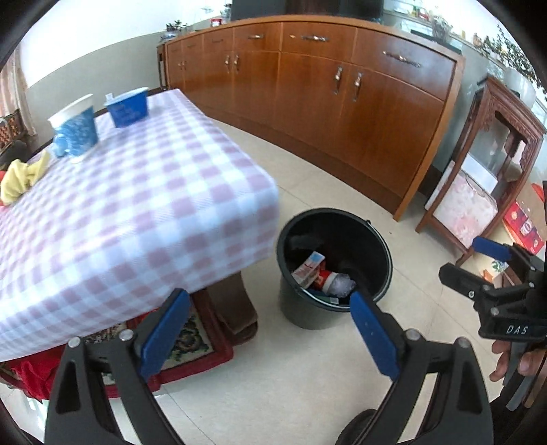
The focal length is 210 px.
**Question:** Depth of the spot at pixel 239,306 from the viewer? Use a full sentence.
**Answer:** In camera coordinates, the spot at pixel 239,306 has a depth of 35.9 centimetres.

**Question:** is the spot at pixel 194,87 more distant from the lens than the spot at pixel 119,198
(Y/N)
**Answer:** Y.

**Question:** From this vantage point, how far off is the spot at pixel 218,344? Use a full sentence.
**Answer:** Measured from the camera, the spot at pixel 218,344 is 38.6 centimetres away.

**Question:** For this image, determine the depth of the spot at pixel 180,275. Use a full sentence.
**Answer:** Seen from the camera, the spot at pixel 180,275 lies at a depth of 15.9 centimetres.

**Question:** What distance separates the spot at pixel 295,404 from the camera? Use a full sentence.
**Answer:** Measured from the camera, the spot at pixel 295,404 is 37.9 centimetres away.

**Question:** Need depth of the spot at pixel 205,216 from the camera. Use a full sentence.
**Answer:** The spot at pixel 205,216 lies at roughly 13.9 centimetres from the camera.

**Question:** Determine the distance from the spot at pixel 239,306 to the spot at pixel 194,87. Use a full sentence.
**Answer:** The 3D distance between the spot at pixel 239,306 and the spot at pixel 194,87 comes to 176.6 centimetres.

